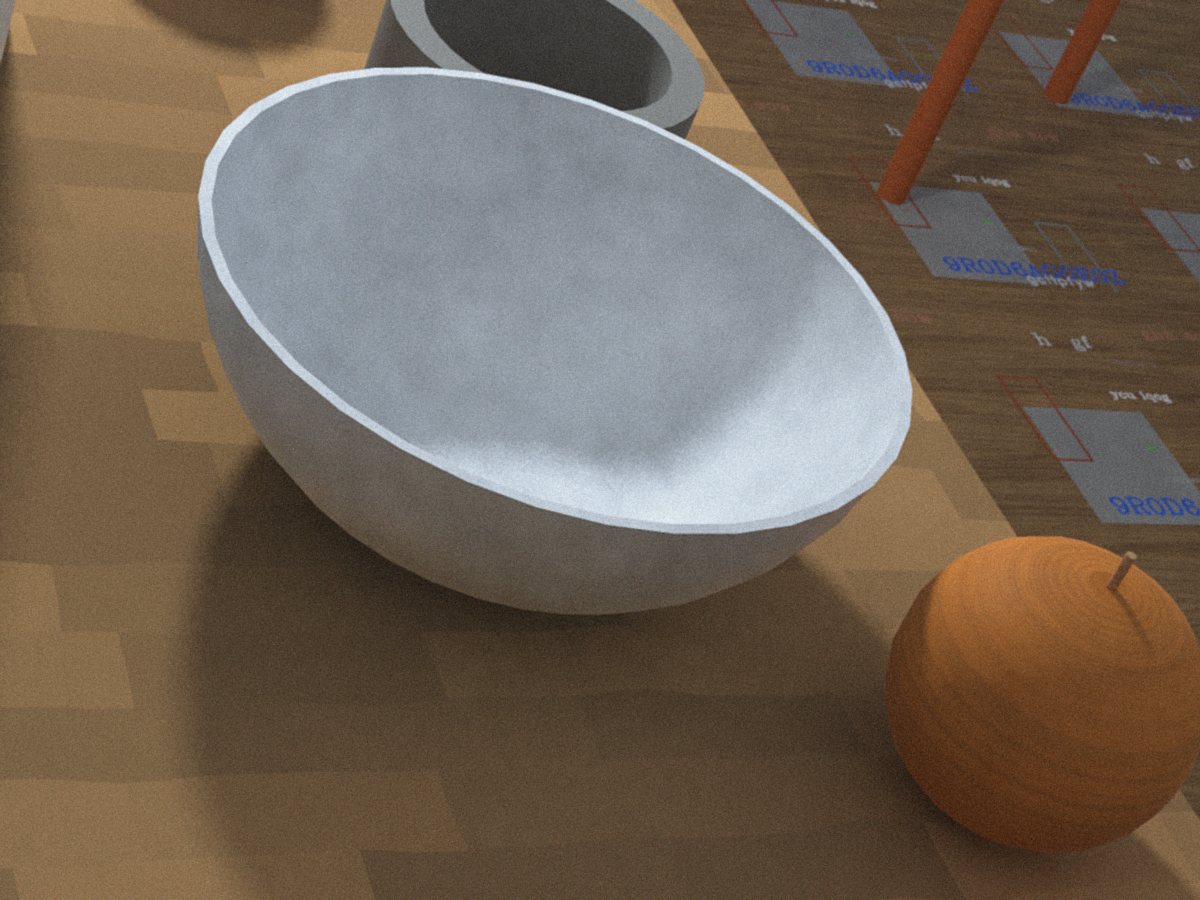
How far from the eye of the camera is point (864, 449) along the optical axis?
0.58 meters

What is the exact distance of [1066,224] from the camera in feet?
7.51

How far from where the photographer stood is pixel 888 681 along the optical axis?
1.838 feet

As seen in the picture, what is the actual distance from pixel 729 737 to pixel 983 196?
1.77 meters

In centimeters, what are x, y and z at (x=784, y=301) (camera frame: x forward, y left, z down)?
(63.1, -4.8, -3.9)

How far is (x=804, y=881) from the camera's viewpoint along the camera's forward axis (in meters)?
0.54

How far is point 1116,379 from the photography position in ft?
6.87

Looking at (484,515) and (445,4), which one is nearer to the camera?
(484,515)

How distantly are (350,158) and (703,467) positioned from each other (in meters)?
0.12

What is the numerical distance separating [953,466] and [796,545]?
0.16 metres

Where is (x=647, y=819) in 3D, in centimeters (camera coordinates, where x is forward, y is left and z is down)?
(53.6, -1.1, 8.2)

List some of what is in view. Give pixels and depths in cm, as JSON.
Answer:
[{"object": "bowl", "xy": [539, 340], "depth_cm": 64.6}]

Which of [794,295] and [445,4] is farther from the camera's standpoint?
[445,4]

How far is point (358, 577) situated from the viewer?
1.856 feet

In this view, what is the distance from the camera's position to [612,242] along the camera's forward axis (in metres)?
0.65

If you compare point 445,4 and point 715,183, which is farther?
point 445,4

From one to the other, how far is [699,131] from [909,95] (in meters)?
1.64

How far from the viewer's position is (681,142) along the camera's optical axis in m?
0.64
